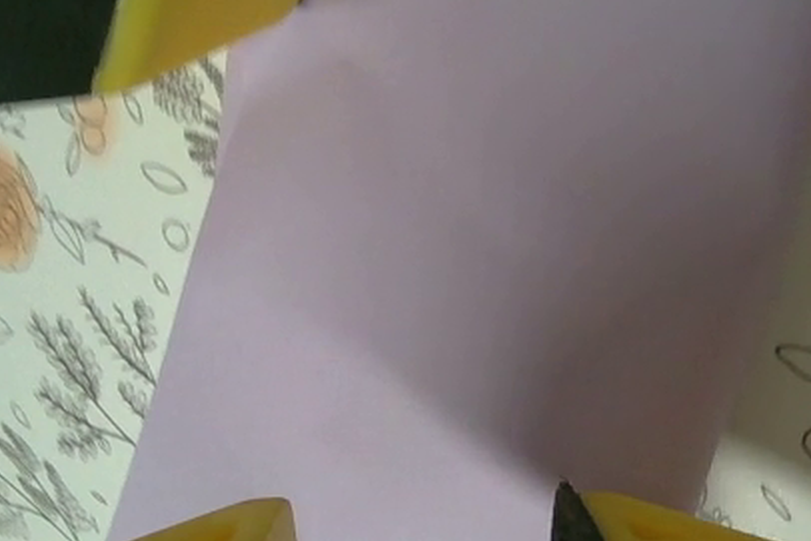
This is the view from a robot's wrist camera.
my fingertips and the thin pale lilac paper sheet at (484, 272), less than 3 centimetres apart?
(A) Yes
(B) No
B
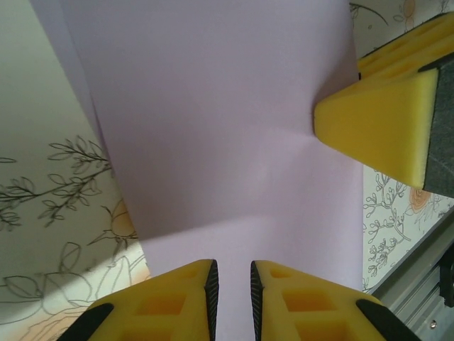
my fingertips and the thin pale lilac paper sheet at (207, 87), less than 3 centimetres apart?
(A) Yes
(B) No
B
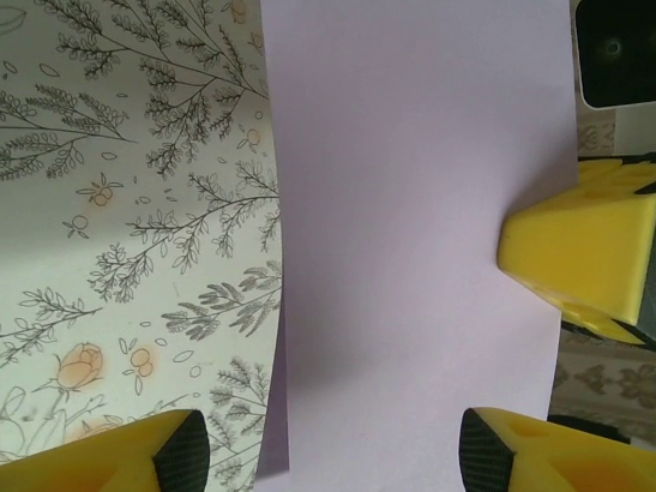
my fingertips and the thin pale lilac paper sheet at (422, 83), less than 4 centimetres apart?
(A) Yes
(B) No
B
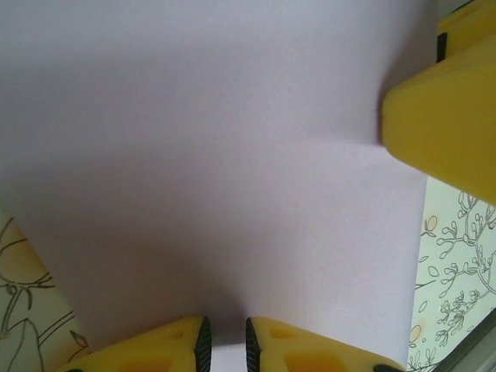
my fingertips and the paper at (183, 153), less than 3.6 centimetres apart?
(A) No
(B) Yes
A
